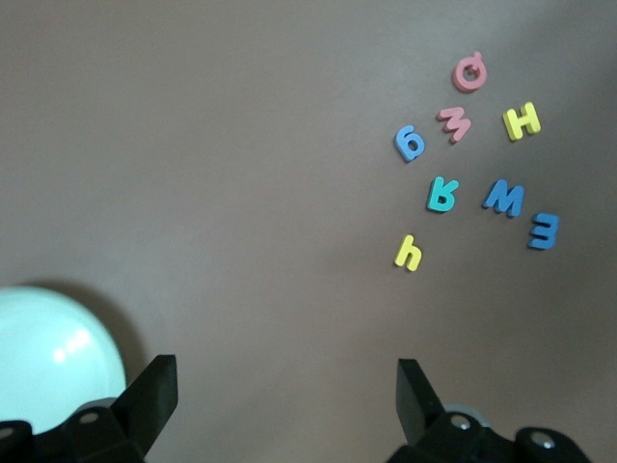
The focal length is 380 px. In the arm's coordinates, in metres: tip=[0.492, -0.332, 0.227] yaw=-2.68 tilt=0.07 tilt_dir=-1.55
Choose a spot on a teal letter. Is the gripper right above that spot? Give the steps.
Teal letter: pixel (442, 200)
Going straight down, the gripper lands at: (295, 289)
Offset right in the picture ≈ 0.156 m
Offset up in the picture ≈ 0.091 m
Picture right, in the arm's axes = (cos(yaw), sin(yaw)) = (cos(-2.68), sin(-2.68)) = (-0.895, -0.445)
Picture up, in the arm's axes = (-sin(yaw), cos(yaw)) = (0.445, -0.895)
Move = offset right × picture right + offset up × picture up = 0.156 × (-0.895, -0.445) + 0.091 × (0.445, -0.895) = (-0.099, -0.151) m
New position = tip + move = (0.492, -0.332) + (-0.099, -0.151) = (0.393, -0.483) m
Length of the move = √((-0.099)² + (-0.151)²) = 0.181 m
Lined up (within 0.02 m)? 0.181 ≥ 0.02, so no
